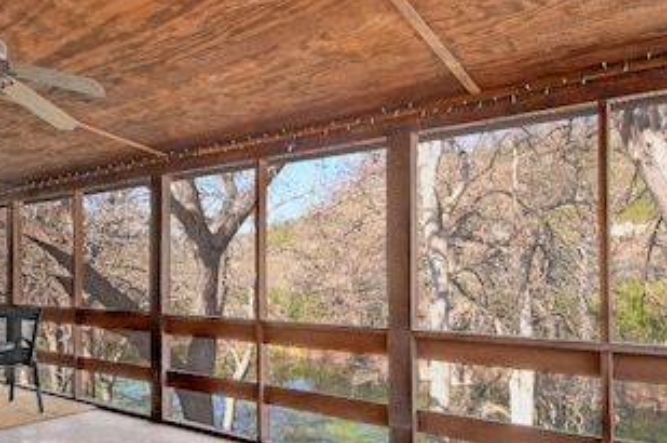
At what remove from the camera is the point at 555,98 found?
3211mm

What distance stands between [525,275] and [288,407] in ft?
14.9

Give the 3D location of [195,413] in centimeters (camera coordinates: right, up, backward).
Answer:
(-242, -335, -873)

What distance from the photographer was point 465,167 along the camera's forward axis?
26.6 feet

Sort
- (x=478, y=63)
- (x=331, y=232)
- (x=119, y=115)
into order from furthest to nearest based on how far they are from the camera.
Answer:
(x=331, y=232)
(x=119, y=115)
(x=478, y=63)

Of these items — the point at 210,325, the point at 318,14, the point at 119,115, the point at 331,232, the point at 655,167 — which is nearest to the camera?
the point at 318,14

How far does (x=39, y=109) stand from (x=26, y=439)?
8.67ft

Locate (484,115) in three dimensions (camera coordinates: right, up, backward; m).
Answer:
(0.87, 0.60, -3.39)

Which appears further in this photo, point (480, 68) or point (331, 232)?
point (331, 232)

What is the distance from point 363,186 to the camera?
7847 millimetres

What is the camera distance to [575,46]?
9.24ft

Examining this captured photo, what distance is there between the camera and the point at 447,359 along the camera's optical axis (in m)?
3.43

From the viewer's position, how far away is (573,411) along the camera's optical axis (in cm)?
757

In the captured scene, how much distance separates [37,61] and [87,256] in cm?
724

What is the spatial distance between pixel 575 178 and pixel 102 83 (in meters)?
6.07

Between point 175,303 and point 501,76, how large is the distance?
23.8ft

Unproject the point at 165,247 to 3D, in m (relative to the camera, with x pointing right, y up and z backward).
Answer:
(-1.58, -0.26, -4.80)

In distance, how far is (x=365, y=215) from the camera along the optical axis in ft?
25.7

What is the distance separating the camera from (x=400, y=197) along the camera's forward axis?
3.63m

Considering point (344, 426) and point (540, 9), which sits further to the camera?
point (344, 426)

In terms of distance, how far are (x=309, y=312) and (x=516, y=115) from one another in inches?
206

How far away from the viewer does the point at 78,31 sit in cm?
253

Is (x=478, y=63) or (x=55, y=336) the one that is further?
(x=55, y=336)
